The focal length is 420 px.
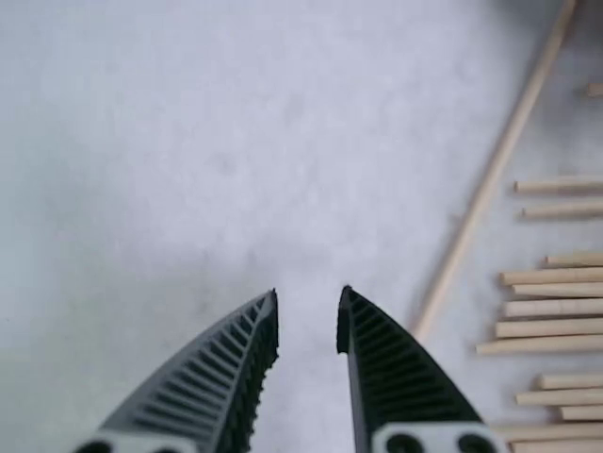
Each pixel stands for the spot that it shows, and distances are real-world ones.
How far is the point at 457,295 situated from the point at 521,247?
31mm

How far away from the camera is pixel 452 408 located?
8.3cm

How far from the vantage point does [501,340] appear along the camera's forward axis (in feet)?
0.538

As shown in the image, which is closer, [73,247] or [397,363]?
[397,363]

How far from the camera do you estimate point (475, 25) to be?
0.608 ft

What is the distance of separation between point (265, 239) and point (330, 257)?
0.029 meters

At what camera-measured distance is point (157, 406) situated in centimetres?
8.4

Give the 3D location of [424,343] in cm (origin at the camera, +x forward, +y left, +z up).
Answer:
(16.8, -4.8, -4.5)

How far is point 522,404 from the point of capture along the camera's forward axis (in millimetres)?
158

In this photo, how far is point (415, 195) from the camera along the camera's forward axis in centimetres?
17.7

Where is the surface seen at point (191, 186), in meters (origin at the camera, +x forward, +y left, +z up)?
(0.193, 0.050, 0.019)

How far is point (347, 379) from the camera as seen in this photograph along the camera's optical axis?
0.556 feet

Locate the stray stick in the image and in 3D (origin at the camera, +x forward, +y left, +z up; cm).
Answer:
(490,184), at (17.3, -7.7, 1.8)

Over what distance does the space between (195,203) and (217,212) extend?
11mm

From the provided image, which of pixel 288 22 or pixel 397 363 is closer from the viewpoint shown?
pixel 397 363

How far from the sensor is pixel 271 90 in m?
0.195

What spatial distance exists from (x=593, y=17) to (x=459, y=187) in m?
0.093
